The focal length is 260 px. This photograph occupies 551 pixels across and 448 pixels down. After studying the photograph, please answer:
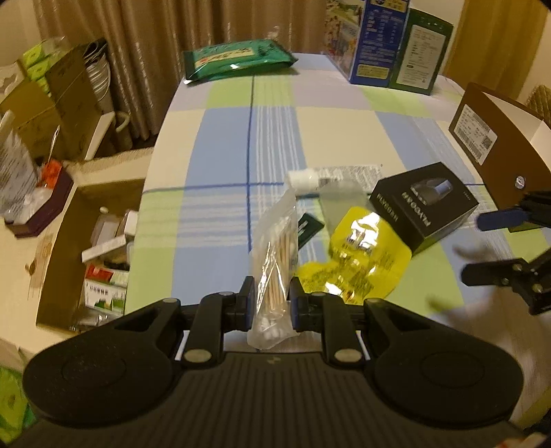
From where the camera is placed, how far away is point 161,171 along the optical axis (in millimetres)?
297

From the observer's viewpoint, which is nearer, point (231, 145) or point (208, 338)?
point (208, 338)

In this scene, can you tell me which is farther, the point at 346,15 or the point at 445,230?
the point at 346,15

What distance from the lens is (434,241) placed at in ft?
0.808

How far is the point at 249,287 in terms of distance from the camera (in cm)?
11.6

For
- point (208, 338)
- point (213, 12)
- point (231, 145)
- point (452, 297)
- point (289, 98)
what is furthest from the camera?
point (213, 12)

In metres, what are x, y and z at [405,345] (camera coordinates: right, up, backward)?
(0.037, -0.035, -0.060)

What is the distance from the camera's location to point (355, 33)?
0.384 m

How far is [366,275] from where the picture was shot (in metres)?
0.209

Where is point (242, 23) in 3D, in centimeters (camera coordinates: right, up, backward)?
(-17.0, 103.9, -105.2)

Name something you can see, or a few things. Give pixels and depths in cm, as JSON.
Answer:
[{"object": "cotton-swab bag", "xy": [274, 265], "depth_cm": 14.0}]

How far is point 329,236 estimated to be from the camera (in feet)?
0.844

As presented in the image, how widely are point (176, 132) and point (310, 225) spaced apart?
0.239 metres

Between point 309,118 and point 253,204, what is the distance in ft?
0.616

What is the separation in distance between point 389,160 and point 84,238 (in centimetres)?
64.1

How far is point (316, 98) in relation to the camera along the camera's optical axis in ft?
1.358

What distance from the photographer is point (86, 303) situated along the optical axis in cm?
39.8

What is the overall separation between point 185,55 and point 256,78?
0.182 meters
